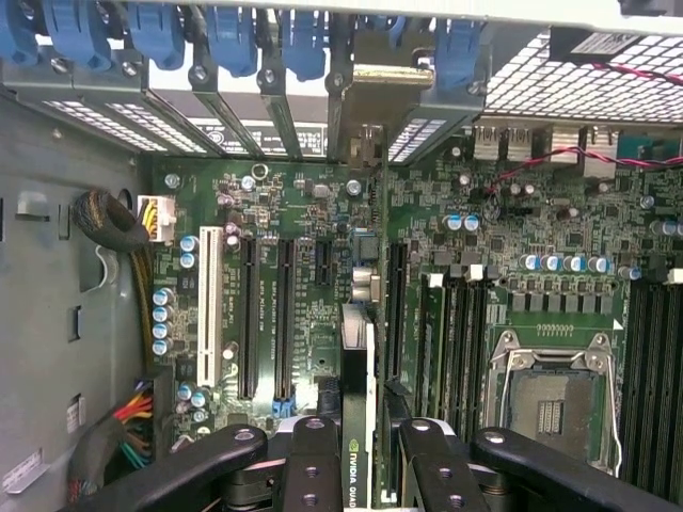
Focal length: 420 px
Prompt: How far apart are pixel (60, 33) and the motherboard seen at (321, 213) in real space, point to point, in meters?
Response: 0.145 meters

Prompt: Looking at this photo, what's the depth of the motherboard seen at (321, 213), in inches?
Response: 9.3 inches

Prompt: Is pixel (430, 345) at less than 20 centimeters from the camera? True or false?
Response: false

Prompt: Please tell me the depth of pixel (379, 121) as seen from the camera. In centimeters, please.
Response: 14.6 centimeters

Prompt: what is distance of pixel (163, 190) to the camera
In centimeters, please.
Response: 23.1 centimeters

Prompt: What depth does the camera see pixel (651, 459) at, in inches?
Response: 9.8 inches

